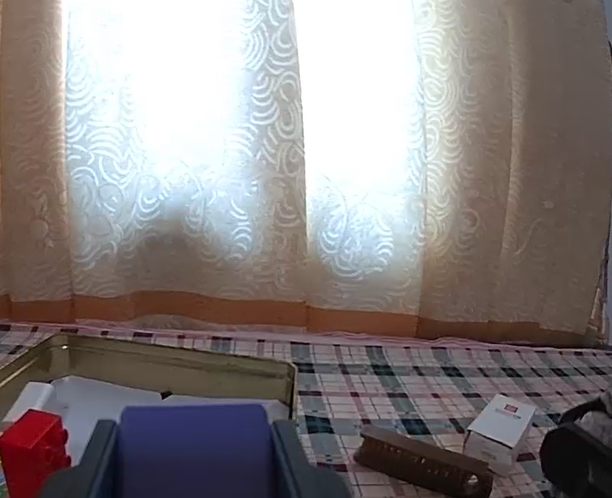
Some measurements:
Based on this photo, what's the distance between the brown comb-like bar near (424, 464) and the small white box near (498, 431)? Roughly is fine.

76 millimetres

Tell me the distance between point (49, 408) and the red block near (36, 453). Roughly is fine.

95 millimetres

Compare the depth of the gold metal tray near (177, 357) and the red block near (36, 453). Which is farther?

the gold metal tray

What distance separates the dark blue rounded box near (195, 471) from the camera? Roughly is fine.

93 millimetres

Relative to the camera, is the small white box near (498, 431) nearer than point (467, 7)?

yep

